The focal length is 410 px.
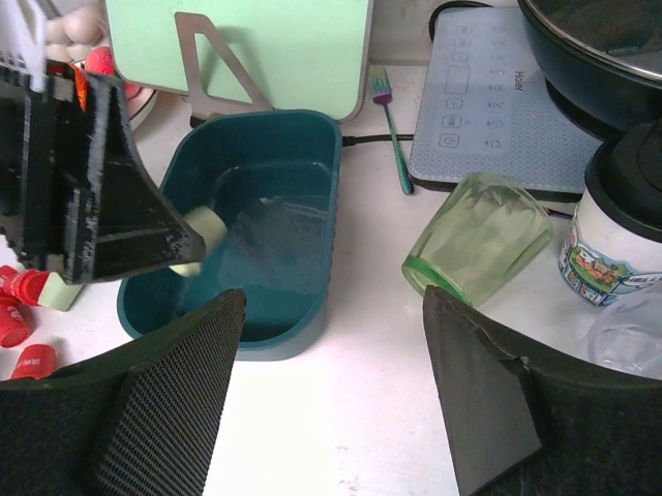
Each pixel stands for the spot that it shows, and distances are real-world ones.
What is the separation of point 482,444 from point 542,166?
30.1cm

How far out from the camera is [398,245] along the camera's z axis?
370mm

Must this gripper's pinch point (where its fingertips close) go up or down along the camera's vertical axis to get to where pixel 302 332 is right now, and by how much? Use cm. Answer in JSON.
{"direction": "down", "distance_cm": 3.7}

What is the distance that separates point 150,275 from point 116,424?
0.982 ft

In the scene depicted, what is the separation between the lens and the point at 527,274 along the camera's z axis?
33.7cm

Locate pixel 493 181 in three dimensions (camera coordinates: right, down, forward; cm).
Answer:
(11.7, -5.1, 29.5)

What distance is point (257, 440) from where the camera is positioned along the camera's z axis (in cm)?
29.3

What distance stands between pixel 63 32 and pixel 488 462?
2.399 ft

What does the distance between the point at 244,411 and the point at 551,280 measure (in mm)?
266

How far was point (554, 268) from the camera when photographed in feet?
1.103

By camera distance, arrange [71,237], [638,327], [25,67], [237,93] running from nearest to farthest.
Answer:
[25,67]
[71,237]
[638,327]
[237,93]

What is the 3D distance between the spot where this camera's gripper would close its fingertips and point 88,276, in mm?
119

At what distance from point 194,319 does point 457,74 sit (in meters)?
0.400

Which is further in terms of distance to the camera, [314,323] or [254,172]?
[254,172]

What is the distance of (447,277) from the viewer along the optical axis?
0.284 metres

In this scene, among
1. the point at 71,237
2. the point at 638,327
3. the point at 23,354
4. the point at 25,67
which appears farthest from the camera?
the point at 23,354

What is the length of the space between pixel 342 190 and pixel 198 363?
0.329 m

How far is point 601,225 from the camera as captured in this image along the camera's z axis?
0.253 meters

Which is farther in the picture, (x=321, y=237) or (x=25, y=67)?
(x=321, y=237)

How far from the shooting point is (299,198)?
1.357 feet

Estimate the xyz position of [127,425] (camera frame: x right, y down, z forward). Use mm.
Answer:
(-35, 29, 68)

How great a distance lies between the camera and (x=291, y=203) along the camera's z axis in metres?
0.413

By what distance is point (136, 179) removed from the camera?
0.194 metres

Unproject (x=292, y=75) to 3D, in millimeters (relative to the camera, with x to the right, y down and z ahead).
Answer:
(-41, -169, 392)

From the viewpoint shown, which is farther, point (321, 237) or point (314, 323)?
point (321, 237)

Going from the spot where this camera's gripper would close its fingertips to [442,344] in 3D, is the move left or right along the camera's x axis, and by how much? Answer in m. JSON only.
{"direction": "right", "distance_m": 0.039}

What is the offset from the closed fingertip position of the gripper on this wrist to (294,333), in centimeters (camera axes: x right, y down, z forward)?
(-2.1, 3.7, 12.3)
